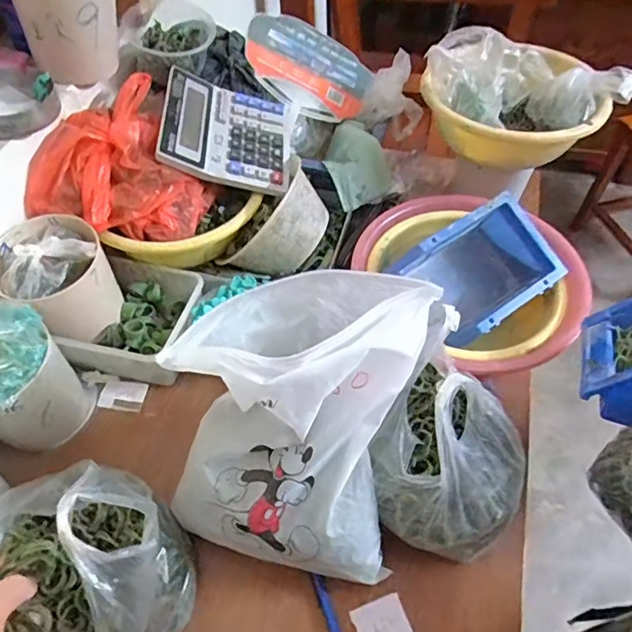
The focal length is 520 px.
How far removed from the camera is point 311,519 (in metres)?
0.422

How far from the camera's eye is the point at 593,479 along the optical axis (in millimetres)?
617

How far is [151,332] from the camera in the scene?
61.8 centimetres

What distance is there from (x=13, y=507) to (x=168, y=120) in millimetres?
441

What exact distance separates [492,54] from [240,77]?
1.094 ft

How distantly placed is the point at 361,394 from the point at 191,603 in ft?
0.842

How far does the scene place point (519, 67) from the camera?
681 mm

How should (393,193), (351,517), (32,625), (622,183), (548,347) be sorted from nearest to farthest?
(32,625) < (351,517) < (548,347) < (393,193) < (622,183)

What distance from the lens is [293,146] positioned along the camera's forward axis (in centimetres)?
74.5

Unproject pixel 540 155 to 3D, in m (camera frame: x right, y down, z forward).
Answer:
(0.277, -0.198, 0.639)

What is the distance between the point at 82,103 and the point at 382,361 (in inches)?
20.13

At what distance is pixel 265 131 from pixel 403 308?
39.6cm

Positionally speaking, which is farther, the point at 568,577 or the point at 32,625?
the point at 568,577

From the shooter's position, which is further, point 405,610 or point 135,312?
point 135,312

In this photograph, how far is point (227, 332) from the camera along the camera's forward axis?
44.5 cm

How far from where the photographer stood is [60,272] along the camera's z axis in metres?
0.560

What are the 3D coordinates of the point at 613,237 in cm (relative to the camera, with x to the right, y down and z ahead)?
(103.8, -27.4, 180.5)

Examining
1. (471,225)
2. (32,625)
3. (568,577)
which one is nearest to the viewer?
(32,625)

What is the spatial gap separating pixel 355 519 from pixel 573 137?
0.502 m

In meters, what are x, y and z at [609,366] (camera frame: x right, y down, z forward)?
(0.260, 0.044, 0.459)

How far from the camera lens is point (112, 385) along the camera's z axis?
62.8cm

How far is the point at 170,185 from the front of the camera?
60.2 centimetres

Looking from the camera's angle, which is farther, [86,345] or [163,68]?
[163,68]
